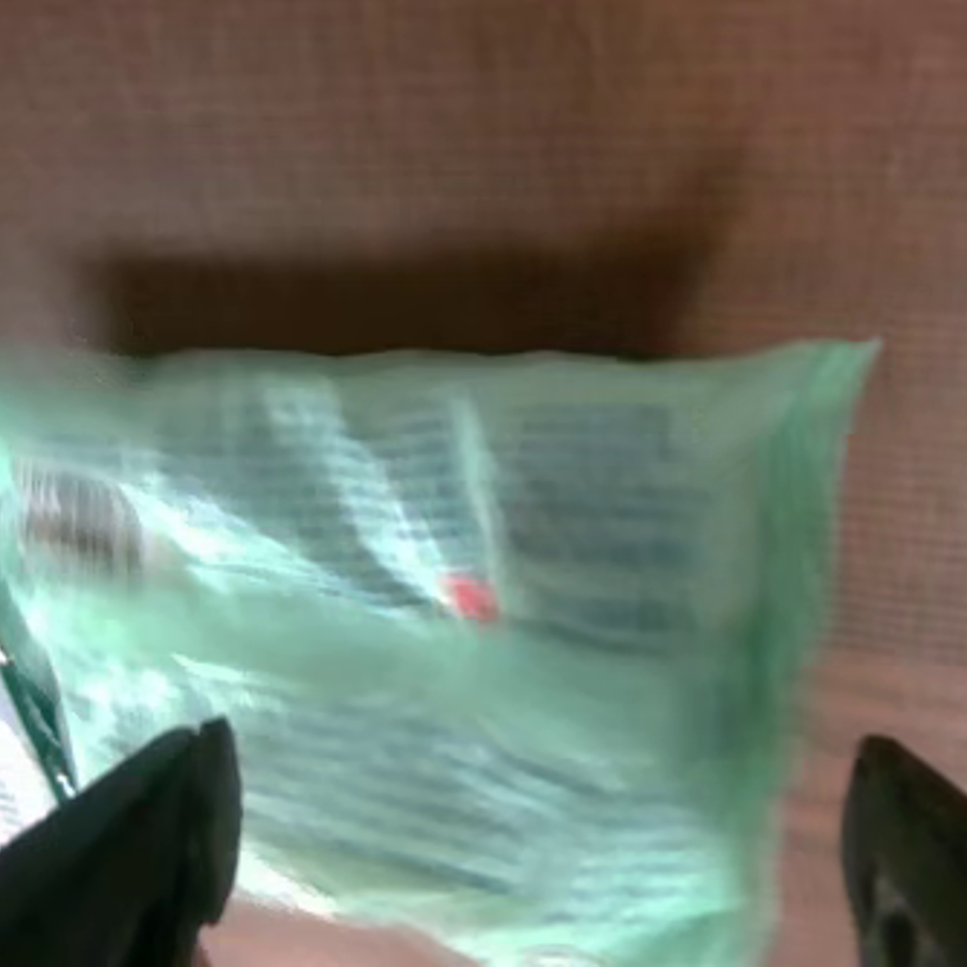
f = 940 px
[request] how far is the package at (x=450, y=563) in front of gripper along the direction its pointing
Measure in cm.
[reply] 3.1 cm.
